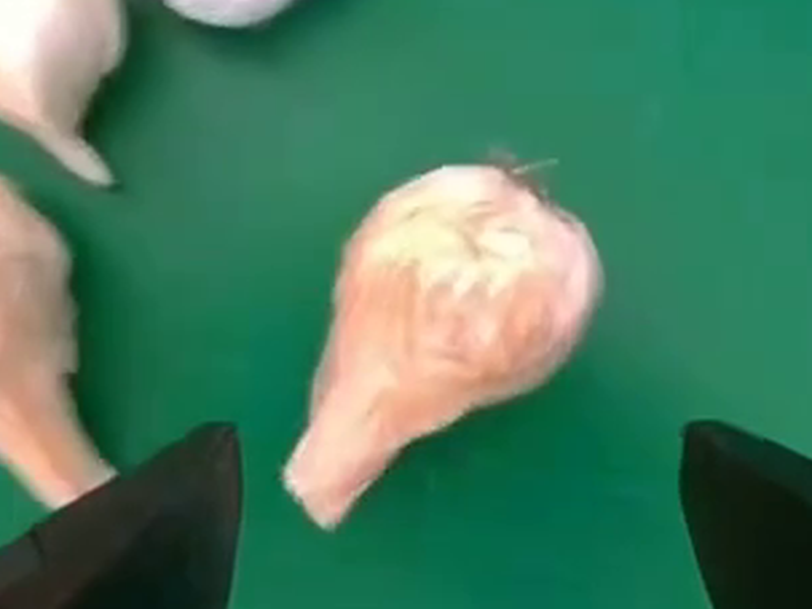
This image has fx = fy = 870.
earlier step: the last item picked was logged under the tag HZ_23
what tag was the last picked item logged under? HZ_23
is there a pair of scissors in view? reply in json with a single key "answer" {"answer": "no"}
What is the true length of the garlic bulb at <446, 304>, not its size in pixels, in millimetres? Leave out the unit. 52
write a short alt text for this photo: a pale, papery bulb lies on a green surface between two dark gripper fingers, with others off to the side.
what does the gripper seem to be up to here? picking up a bulb
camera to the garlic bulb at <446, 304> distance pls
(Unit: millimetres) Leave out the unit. 133
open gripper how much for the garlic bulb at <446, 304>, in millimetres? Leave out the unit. 35
